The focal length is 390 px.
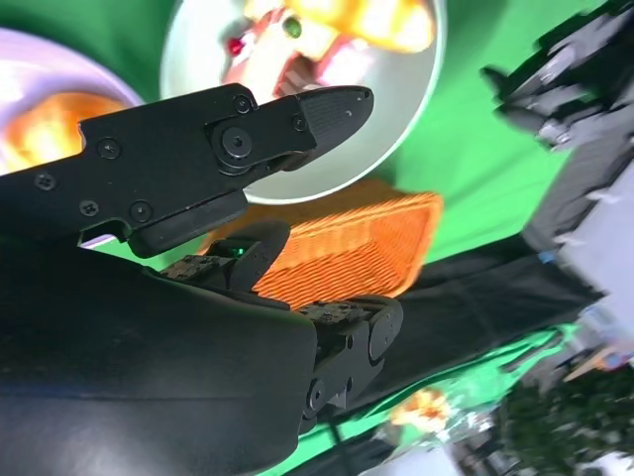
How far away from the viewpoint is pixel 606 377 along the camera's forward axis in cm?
354.6

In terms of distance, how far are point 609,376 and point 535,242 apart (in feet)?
11.079

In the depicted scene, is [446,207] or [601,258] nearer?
[446,207]

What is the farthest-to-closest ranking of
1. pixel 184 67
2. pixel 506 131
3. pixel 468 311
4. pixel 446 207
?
pixel 468 311, pixel 446 207, pixel 506 131, pixel 184 67

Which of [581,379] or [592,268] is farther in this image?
[581,379]

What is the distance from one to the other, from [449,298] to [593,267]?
191.9 cm

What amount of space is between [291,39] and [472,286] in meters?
0.946

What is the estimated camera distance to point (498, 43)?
0.416 meters

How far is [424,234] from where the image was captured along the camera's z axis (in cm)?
46.8

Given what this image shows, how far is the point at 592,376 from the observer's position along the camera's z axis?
3566mm

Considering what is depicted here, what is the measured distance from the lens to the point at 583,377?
357.1 centimetres

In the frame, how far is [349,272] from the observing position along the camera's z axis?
21.33 inches

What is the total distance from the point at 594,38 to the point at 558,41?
2.9 centimetres

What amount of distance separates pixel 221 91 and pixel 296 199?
256 mm

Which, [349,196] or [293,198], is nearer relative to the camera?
[293,198]

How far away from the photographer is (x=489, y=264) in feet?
3.642

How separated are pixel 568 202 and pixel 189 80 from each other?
245.1cm

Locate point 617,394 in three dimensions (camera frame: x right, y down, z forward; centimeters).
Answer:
(268.4, 143.1, 346.9)

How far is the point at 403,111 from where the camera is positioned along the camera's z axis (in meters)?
0.318

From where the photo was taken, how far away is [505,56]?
1.412ft

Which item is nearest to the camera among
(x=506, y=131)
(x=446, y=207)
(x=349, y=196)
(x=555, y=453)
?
(x=349, y=196)

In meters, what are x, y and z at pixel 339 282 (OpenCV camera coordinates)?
(0.022, 0.062, 0.534)

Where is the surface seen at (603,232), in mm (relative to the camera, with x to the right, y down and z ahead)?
(1681, -28, 2280)
